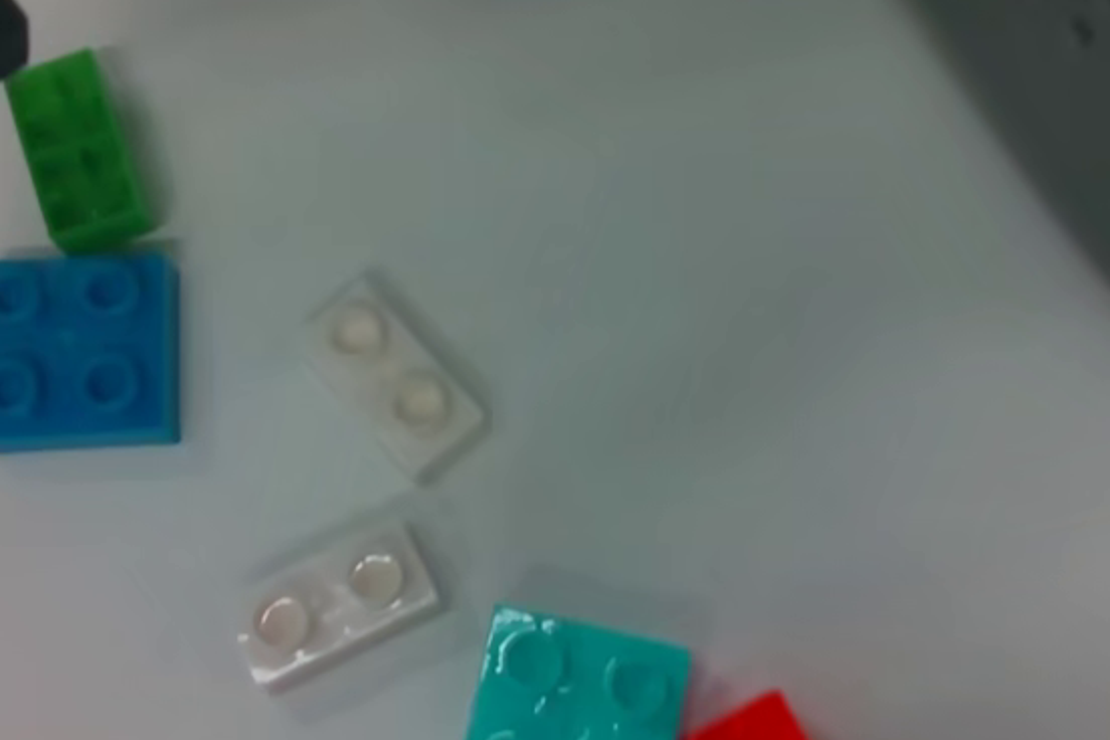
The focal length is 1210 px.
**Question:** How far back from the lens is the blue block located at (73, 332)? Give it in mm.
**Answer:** It's roughly 196 mm from the lens.

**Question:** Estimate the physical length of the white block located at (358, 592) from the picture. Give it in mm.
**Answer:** around 30 mm

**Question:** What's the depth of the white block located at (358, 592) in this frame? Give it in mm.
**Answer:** Approximately 187 mm.

